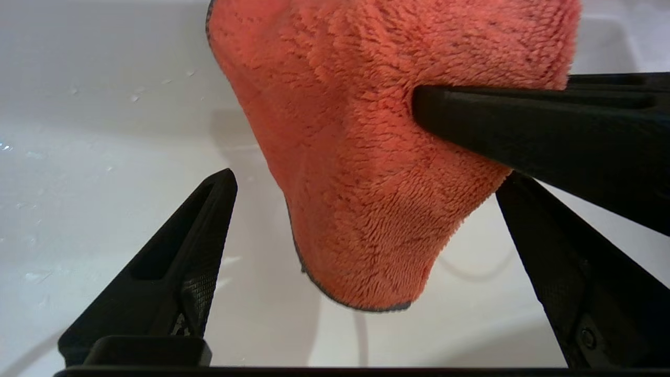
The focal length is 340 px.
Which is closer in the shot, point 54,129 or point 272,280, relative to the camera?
point 54,129

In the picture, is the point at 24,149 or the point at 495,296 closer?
the point at 24,149

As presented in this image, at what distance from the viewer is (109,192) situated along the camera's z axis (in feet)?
0.780

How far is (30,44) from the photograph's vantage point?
189mm

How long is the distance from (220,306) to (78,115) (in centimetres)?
16.3

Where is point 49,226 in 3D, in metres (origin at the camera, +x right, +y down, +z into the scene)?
(-0.184, 0.020, 0.217)

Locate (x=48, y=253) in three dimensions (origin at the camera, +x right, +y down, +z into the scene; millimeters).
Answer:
(-181, 37, 213)

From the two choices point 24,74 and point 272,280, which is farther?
point 272,280

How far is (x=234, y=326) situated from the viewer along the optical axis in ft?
0.839

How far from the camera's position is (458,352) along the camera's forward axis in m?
0.305

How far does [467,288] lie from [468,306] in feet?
0.056

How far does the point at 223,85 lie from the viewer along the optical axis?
257 mm

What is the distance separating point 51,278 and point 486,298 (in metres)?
0.350

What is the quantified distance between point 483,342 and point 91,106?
14.51 inches

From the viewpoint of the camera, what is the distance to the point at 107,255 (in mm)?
229

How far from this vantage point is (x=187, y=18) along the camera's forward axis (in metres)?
0.221

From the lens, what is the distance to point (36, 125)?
21.1cm

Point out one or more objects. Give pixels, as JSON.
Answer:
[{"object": "towel", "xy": [366, 157]}]
